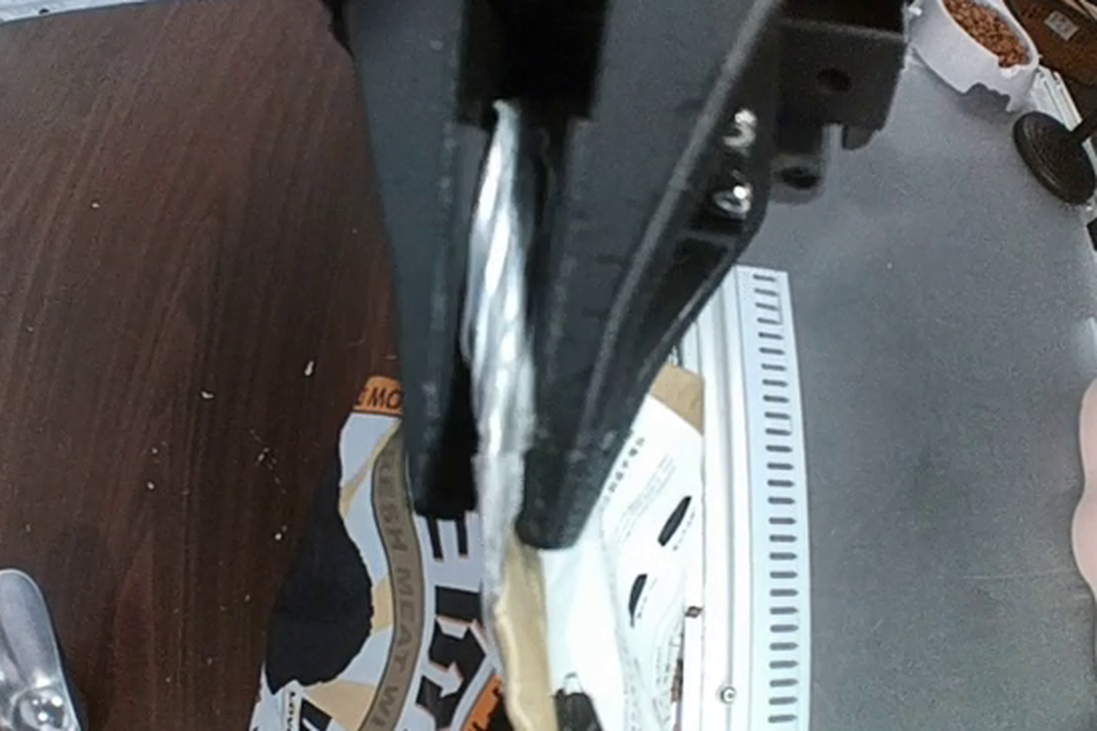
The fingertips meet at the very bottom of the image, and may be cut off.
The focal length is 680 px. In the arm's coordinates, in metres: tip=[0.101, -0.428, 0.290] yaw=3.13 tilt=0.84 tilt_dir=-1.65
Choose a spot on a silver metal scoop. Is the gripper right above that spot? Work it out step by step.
Silver metal scoop: pixel (17, 645)
Where the gripper would land: (506, 671)
Offset right in the image ~ -0.275 m
Offset up in the image ~ -0.017 m (as if seen from straight overhead; perspective puts the point's pixel above the landing spot)
Image right, in the arm's axes = (cos(yaw), sin(yaw)) = (cos(3.13), sin(3.13)) = (-1.000, 0.012)
Image up, in the arm's axes = (-sin(yaw), cos(yaw)) = (-0.012, -1.000)
Move = offset right * image right + offset up * image up = -0.275 * (-1.000, 0.012) + (-0.017) * (-0.012, -1.000) = (0.275, 0.014) m
Goal = tip + move = (0.101, -0.428) + (0.275, 0.014) = (0.376, -0.414) m
Length of the move = sqrt(0.275**2 + 0.014**2) = 0.275 m
Lined up (within 0.02 m)? 0.275 >= 0.02, so no
